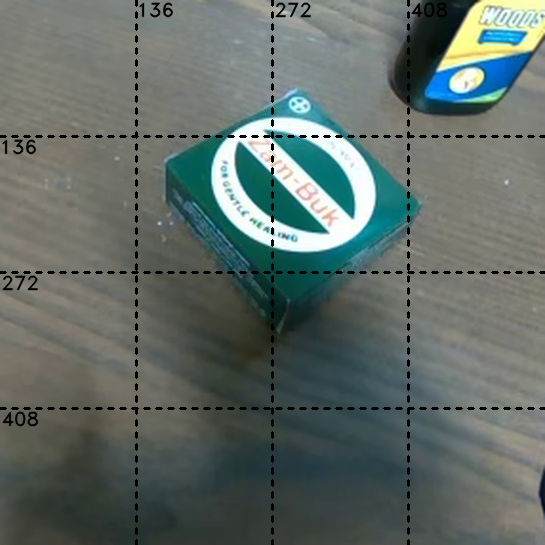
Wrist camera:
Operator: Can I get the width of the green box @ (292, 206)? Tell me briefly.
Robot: Around 6.6cm across.
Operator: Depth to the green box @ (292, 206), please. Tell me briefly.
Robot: I'd say 20.5cm.
